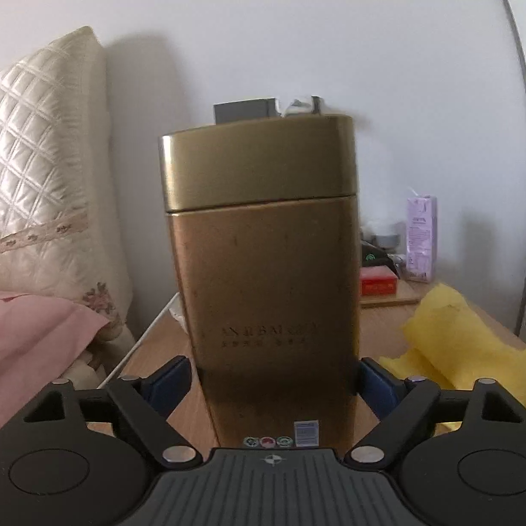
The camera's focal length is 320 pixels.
- To make the centring error on the quilted headboard located at (16, 184) worse, should the camera be rotated right or left?
- Right
- Which side of the image centre has room free of the quilted headboard located at (16, 184), left or right?
- Right
